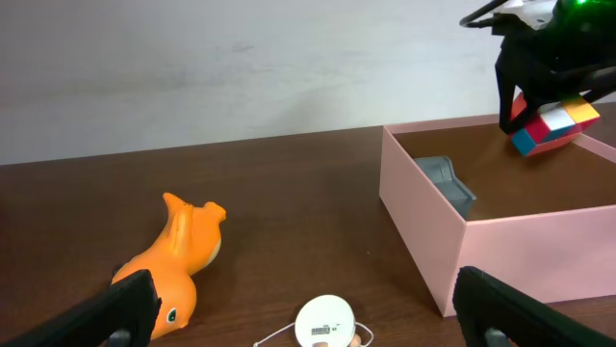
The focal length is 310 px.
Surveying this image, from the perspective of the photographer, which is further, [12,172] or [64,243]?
[12,172]

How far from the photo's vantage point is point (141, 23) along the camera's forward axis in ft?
1.660

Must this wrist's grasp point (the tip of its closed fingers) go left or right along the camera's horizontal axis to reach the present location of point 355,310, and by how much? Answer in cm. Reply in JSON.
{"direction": "right", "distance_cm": 4.2}

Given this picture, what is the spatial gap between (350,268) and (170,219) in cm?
18.7

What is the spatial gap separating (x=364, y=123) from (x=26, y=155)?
65.3 centimetres

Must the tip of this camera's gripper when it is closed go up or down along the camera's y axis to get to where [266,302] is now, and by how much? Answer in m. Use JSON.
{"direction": "down", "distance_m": 0.086}

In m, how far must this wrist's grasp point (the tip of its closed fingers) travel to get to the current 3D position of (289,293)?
0.219

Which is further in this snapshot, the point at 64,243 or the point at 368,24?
the point at 368,24

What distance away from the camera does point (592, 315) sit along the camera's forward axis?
262 mm

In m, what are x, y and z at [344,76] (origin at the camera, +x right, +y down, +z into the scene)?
(0.064, -0.181, 0.581)

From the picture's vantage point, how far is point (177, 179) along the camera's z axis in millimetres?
499

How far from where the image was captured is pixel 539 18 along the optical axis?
0.955 ft

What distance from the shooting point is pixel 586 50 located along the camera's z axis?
0.247m

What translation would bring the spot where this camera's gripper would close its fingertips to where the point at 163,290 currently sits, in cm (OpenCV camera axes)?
(-11.6, 5.9, 15.2)

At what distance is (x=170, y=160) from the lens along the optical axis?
0.563m

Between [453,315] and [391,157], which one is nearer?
[453,315]

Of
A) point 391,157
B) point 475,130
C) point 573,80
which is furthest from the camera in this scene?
point 475,130

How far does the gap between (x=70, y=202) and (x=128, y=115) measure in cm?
18.9

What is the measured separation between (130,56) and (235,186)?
0.297m

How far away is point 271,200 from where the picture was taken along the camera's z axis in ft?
1.427

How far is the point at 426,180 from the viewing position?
0.275 metres

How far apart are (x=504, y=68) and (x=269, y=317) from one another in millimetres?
318

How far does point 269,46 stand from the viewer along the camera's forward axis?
1.783 ft

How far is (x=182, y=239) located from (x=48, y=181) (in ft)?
1.348

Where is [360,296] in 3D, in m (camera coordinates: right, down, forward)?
(0.047, 0.114, 0.291)

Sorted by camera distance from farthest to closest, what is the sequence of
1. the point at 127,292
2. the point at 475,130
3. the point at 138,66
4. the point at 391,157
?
the point at 138,66
the point at 475,130
the point at 391,157
the point at 127,292

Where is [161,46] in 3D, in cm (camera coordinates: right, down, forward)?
(-25.1, -21.6, 52.5)
